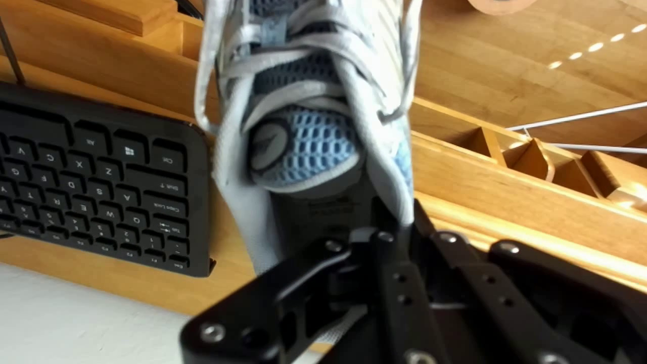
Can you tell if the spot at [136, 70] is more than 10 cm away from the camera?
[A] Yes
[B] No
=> A
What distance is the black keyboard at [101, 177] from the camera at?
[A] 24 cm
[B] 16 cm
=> A
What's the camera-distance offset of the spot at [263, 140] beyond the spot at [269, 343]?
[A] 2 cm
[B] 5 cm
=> B
